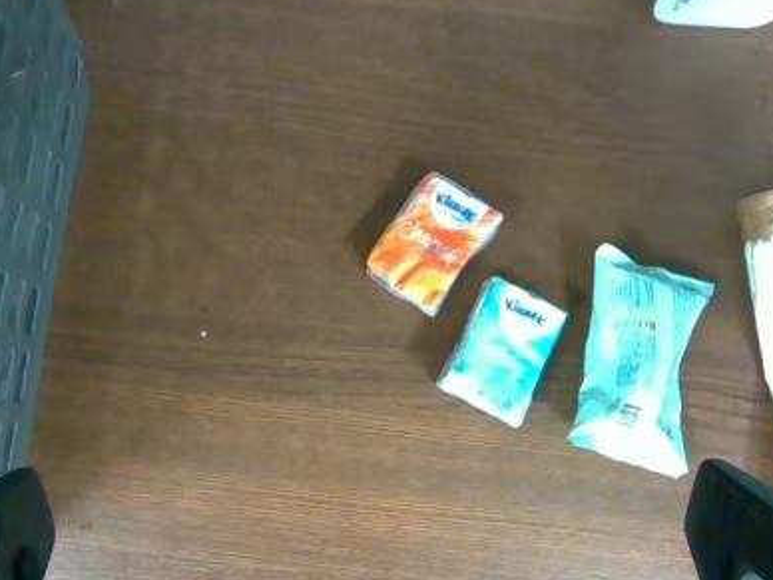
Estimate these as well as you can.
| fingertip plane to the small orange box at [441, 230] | 29.6cm |
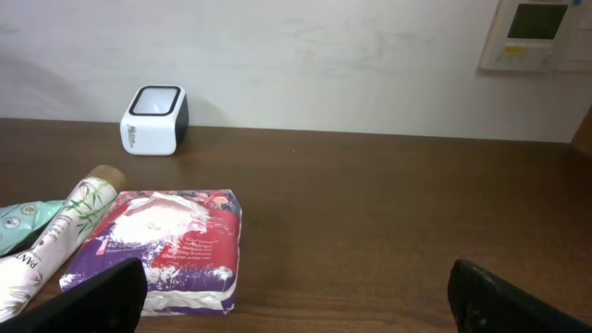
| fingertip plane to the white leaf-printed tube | 12.4cm |
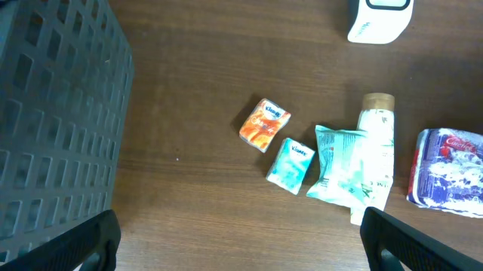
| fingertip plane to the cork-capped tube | 30.4cm |
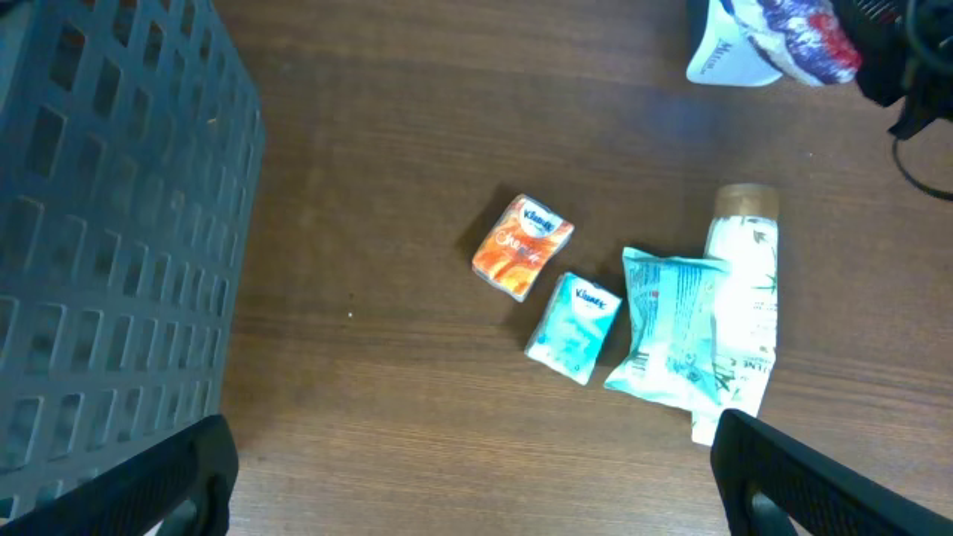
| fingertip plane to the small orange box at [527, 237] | 29.6cm |
